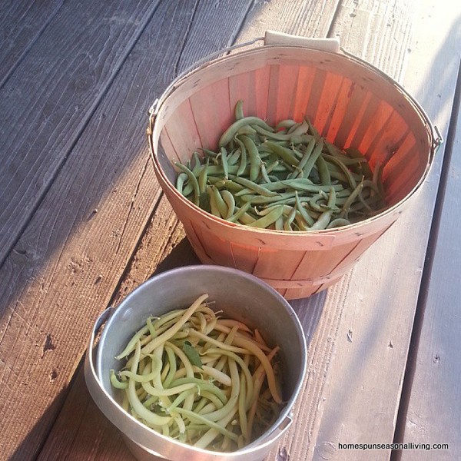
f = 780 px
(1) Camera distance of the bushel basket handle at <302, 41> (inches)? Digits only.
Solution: 37.0
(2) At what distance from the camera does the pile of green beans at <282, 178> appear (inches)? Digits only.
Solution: 38.3
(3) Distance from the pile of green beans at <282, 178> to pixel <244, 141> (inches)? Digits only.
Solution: 2.7
